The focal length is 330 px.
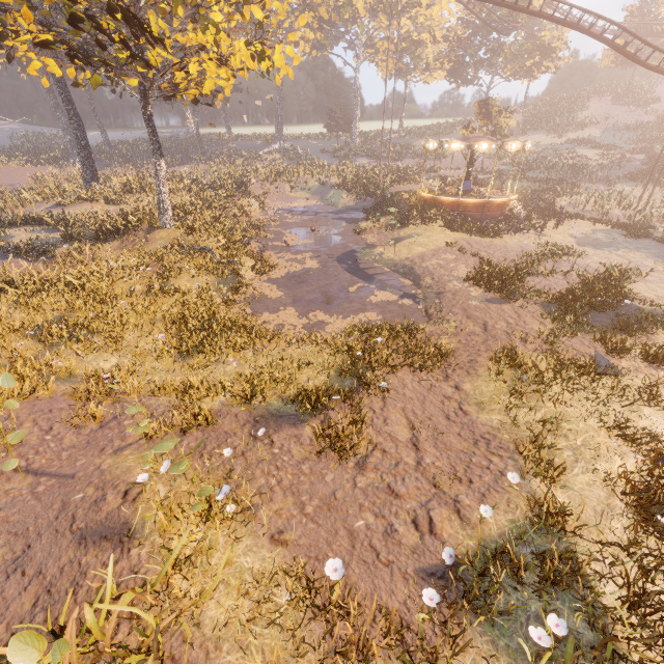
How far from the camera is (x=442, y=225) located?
74.0 ft

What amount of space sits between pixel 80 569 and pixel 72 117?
34402mm

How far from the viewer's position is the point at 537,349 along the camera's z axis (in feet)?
32.6

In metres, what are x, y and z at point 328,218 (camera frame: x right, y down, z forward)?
(-0.30, -9.41, 27.50)

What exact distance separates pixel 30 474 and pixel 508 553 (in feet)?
27.8

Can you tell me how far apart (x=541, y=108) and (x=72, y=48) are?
72.0 m

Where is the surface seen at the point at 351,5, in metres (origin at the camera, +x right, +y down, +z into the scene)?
(2.62, -44.53, 45.31)

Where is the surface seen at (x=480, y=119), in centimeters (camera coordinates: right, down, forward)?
(1617, -2305, 3606)

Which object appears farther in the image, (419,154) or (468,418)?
(419,154)

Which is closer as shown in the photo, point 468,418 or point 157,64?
point 468,418

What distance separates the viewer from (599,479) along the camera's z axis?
19.3 feet

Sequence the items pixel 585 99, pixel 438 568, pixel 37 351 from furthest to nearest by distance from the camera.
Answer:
pixel 585 99 → pixel 37 351 → pixel 438 568

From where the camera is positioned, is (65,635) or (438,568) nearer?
(65,635)

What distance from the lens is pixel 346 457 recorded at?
659cm

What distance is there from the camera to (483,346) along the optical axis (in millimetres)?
10227

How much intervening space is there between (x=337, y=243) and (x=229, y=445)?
16763 millimetres

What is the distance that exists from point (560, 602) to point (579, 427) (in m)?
3.55

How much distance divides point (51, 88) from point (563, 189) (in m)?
63.0

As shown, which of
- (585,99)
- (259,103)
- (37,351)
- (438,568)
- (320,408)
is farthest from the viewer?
(585,99)

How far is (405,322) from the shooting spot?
38.0 feet

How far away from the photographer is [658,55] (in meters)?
47.6

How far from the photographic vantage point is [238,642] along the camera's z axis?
4160mm

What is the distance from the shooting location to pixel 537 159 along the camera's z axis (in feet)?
139
